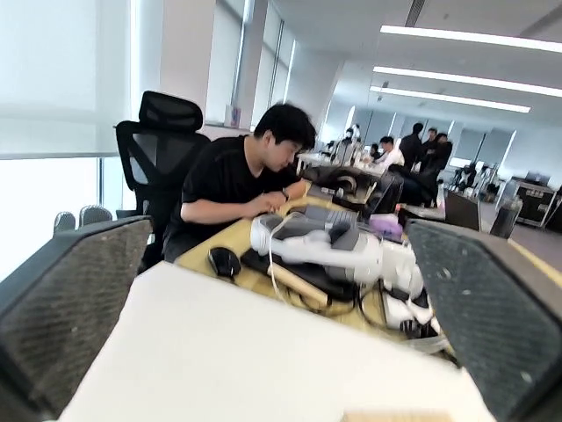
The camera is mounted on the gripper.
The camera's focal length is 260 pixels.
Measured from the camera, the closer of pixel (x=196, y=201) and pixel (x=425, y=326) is pixel (x=425, y=326).
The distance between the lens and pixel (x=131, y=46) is 1299 mm.
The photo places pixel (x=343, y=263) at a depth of 533 mm.
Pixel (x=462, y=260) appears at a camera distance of 64 mm.
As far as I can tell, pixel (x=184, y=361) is 346 mm from the camera.
